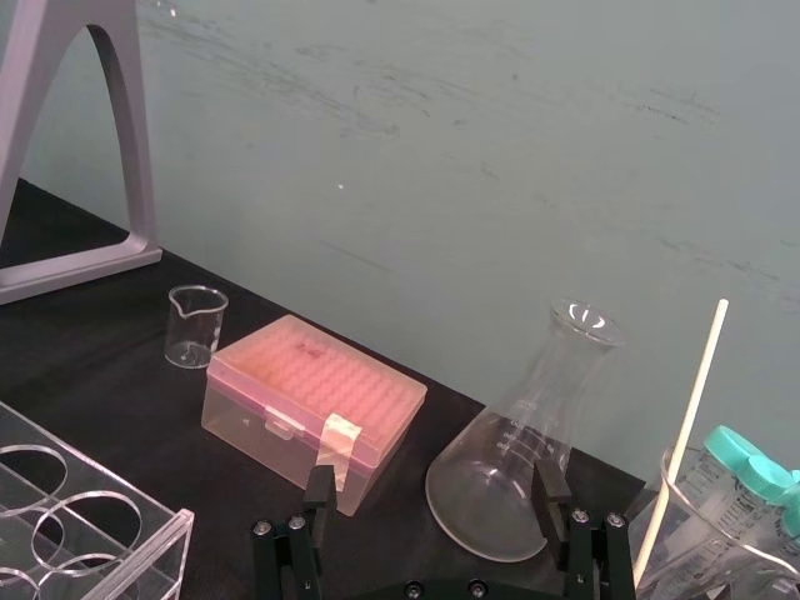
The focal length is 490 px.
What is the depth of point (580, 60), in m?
0.547
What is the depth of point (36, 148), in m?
0.846
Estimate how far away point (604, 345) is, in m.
0.245
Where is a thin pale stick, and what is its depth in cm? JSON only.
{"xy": [688, 414], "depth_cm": 28.0}
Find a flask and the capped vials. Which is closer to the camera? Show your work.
Flask: at (506, 464), depth ≈ 27.2 cm
Capped vials: at (749, 466), depth ≈ 24.6 cm
Comparison: 24.6 < 27.2
Answer: capped vials
